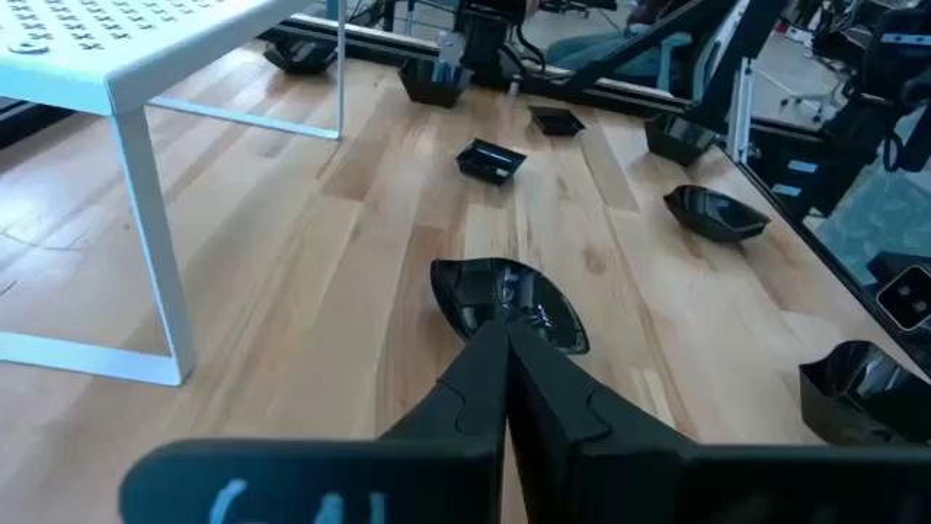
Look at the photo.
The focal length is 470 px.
Q1. You're looking through the wrist camera. How would you move to aim straight at the glossy black wavy-edged mini plate at column 864, row 395? Measure in centimeters. Round it. Number only. Positive means right and down.
A1. +24, +12

Q2. In a straight line, how far is the small square black plate at column 486, row 160 from the fingertips? Measure in centimeters. Round it. Number only.
A2. 38

